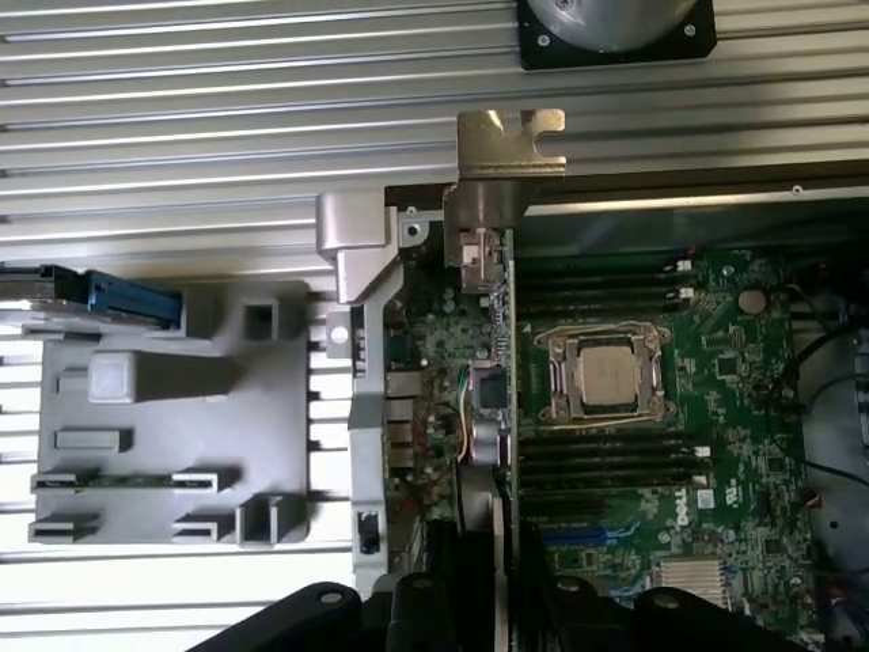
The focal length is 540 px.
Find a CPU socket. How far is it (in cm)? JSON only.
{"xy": [604, 366], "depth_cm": 39.5}
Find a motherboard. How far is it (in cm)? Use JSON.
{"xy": [649, 472], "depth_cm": 38.9}
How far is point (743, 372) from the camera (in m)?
0.398
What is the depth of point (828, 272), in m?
0.408
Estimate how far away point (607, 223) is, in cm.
30.5
